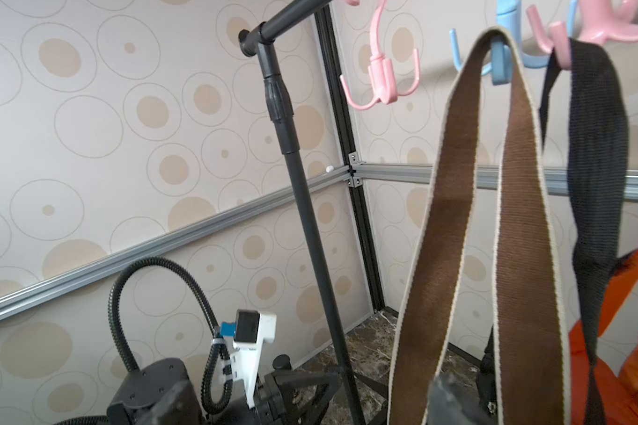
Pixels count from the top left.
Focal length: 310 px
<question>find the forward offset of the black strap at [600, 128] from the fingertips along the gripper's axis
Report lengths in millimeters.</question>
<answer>98 mm</answer>
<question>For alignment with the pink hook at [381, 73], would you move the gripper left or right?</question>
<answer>Right</answer>
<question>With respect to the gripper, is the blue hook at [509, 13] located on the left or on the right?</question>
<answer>Right</answer>
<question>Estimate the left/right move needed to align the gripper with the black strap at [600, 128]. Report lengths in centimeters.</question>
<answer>Right 14.3 cm</answer>
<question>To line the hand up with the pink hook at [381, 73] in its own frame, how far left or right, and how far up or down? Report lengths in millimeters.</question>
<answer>Right 55 mm and up 71 mm</answer>
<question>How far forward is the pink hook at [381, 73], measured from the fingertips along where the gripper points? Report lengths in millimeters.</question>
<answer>221 mm</answer>
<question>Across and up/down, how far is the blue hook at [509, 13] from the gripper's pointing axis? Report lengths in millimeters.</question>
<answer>Right 115 mm and up 106 mm</answer>
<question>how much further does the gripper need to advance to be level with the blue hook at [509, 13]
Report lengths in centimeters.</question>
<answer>15.6 cm</answer>
